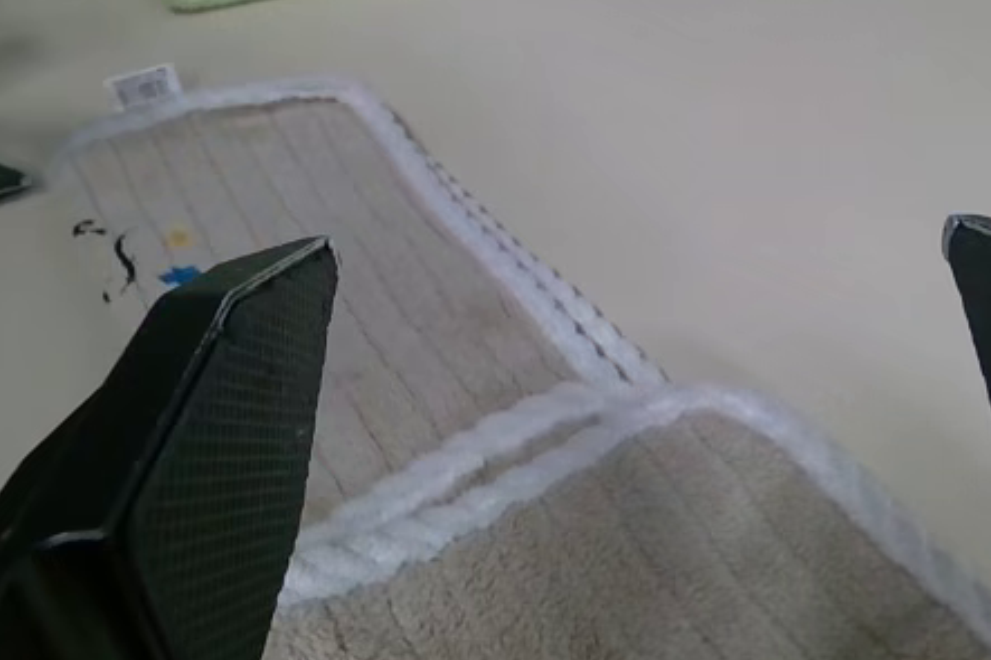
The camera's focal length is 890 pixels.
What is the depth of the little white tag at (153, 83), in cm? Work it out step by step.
Physical span ≈ 2.5 cm
Edge pixels: (113, 95), (178, 76)
Apparent span = √((178 − 113)² + (95 − 76)²) = 68 px
Depth = focal length × physical span ÷ apparent span = 890 × 2.5 ÷ 68 = 32.7 cm
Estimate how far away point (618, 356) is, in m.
0.23
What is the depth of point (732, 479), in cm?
20.2
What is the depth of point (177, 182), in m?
0.29
